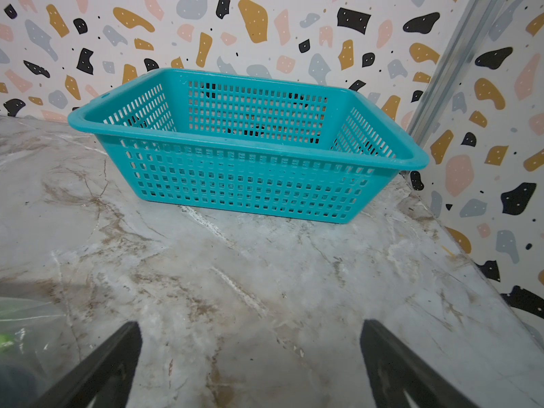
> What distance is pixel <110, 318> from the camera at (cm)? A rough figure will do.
Roughly 18 cm.
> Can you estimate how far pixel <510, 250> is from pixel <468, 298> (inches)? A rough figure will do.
Close to 5 in.
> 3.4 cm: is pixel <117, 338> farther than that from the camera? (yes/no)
Yes.
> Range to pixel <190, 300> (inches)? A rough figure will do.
Pixel <190, 300> sits about 8 in away.
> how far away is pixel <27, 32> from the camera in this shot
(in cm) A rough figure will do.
Looks like 36 cm.
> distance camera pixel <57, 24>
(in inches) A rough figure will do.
About 14 in from the camera.
